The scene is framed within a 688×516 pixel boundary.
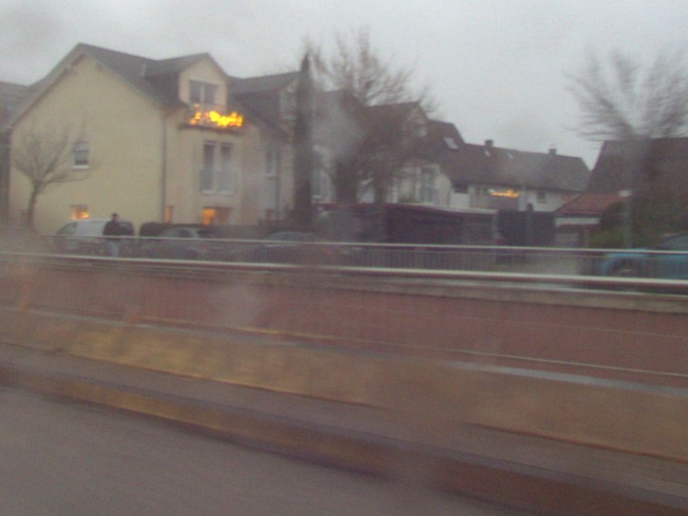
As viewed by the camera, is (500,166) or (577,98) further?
(500,166)

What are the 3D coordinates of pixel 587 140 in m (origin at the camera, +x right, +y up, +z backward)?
(4.64, 2.20, -15.66)

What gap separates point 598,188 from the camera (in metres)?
65.7

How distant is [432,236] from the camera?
29.7 metres

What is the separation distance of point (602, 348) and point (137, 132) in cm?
2507

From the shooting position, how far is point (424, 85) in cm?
3254

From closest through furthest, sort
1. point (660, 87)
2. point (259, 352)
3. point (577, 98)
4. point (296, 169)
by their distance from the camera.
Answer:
point (660, 87), point (577, 98), point (259, 352), point (296, 169)

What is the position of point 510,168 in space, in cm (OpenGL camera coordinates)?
(1401, 741, -6886)

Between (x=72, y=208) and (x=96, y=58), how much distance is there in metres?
6.78

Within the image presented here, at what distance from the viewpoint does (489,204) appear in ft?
206

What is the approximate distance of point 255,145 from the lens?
123 ft

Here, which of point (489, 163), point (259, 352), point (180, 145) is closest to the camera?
point (259, 352)

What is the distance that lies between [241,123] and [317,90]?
487 centimetres

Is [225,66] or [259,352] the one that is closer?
[259,352]

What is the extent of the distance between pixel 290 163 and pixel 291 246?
823 inches

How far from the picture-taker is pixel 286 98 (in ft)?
128

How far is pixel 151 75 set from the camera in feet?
116

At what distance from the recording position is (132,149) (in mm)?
34239

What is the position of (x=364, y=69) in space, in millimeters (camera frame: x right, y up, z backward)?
(813, 7410, -32210)

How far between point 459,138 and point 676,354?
697cm

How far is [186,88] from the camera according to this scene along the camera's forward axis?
3455cm

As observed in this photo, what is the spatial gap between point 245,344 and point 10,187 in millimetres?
25221

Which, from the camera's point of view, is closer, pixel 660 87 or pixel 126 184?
pixel 660 87
